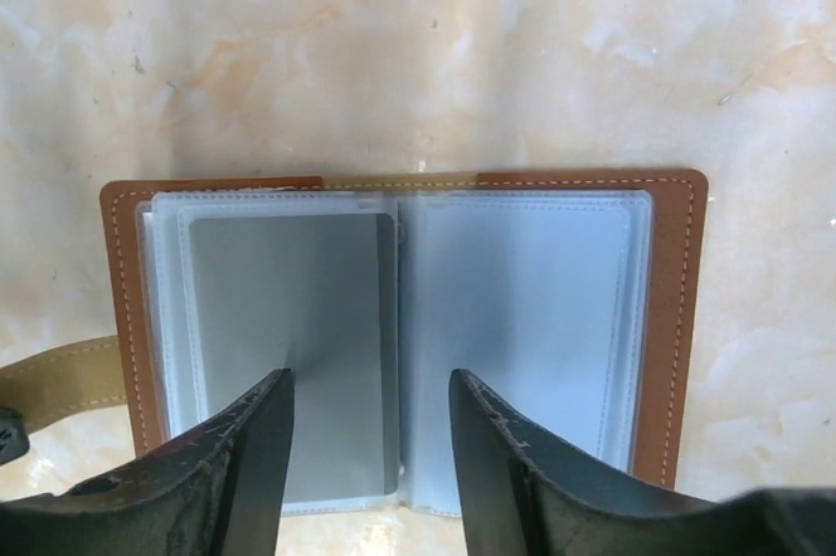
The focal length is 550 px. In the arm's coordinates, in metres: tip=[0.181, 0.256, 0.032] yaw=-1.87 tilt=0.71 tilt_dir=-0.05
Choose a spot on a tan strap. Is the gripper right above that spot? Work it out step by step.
Tan strap: at (64, 383)
Going straight down, the gripper lands at: (374, 376)
Gap right in the picture ≈ -0.081 m
Gap up in the picture ≈ -0.001 m
Picture right, in the arm's axes = (cos(yaw), sin(yaw)) = (cos(-1.87), sin(-1.87)) = (-0.295, -0.956)
Picture up, in the arm's axes = (-sin(yaw), cos(yaw)) = (0.956, -0.295)
Move = gap right × picture right + gap up × picture up = -0.081 × (-0.295, -0.956) + (-0.001) × (0.956, -0.295) = (0.023, 0.078) m
Goal = tip + move = (0.181, 0.256) + (0.023, 0.078) = (0.204, 0.334) m
Distance to move = √(0.023² + 0.078²) = 0.081 m
Lined up (within 0.02 m)? 0.081 ≥ 0.02, so no
